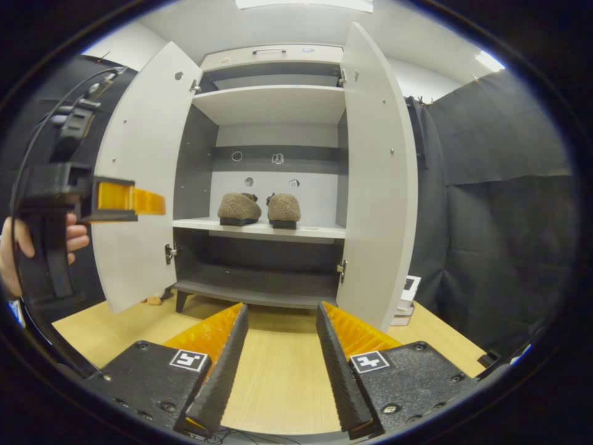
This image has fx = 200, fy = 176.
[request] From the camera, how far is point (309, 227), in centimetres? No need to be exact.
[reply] It's about 49 cm away.
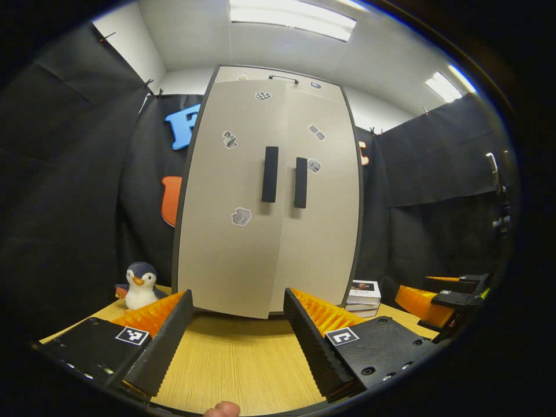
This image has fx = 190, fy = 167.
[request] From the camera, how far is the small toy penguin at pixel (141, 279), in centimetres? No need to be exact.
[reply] It's about 41 cm away.
